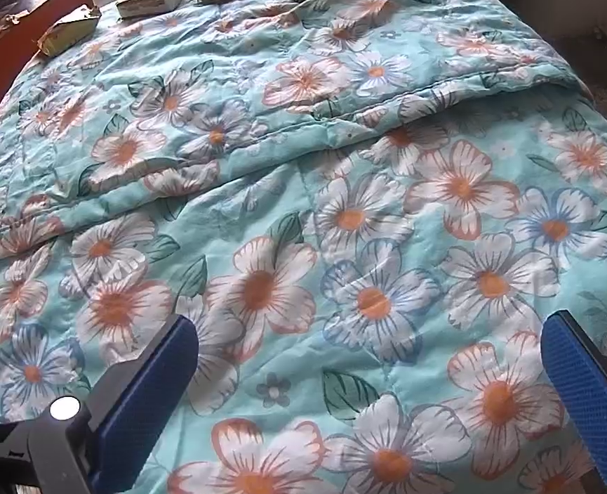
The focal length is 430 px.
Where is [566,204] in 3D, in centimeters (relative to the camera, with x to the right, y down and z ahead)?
(16.8, -2.5, 24.0)

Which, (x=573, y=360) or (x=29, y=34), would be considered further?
(x=29, y=34)

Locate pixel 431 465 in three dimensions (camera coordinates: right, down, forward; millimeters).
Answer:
(55, 103, 176)

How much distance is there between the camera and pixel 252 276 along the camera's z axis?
24.4 centimetres

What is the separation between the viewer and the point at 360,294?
23.4 centimetres

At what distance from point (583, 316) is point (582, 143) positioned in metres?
0.152

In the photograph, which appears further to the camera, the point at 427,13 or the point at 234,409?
the point at 427,13

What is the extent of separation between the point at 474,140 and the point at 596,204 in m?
0.099

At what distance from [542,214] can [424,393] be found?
13.5 cm

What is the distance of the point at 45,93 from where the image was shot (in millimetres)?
383

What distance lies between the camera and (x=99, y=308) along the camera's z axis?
0.805 ft

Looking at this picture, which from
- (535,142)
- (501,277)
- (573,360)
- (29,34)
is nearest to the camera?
(573,360)

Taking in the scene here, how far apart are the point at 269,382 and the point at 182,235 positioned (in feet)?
0.358

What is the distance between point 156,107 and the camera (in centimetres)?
33.4

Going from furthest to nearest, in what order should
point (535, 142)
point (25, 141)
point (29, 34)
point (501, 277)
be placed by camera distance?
point (29, 34)
point (25, 141)
point (535, 142)
point (501, 277)

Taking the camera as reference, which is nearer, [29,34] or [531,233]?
[531,233]

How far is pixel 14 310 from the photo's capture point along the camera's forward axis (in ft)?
0.818

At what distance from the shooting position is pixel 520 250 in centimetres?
22.8

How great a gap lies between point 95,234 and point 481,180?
0.262 metres

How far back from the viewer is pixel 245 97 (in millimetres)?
323

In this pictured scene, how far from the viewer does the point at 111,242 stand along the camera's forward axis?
27.0 cm

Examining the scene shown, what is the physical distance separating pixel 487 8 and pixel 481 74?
0.144 meters

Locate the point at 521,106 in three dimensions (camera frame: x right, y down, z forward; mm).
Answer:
(169, -109, 295)
